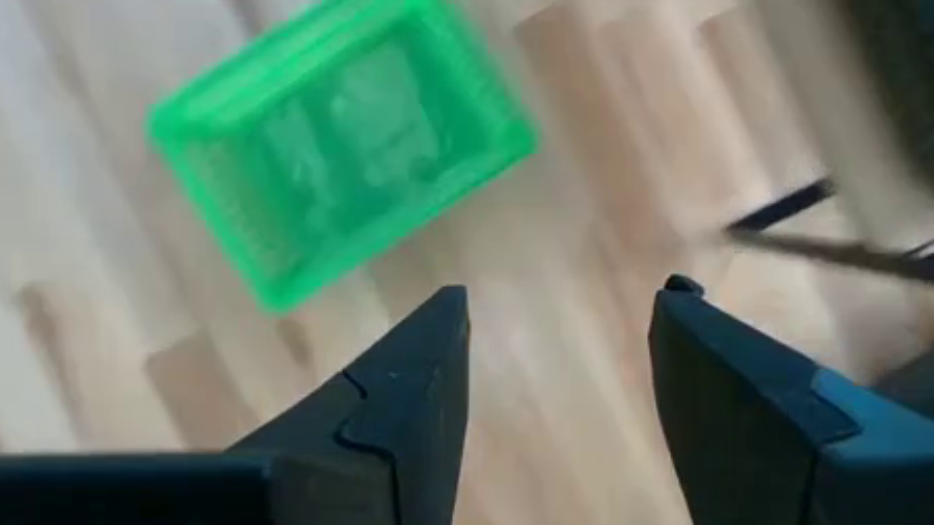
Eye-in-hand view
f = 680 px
Edge to edge, how wide is the bright green basket? Tell me briefly.
I'd put it at 154mm.

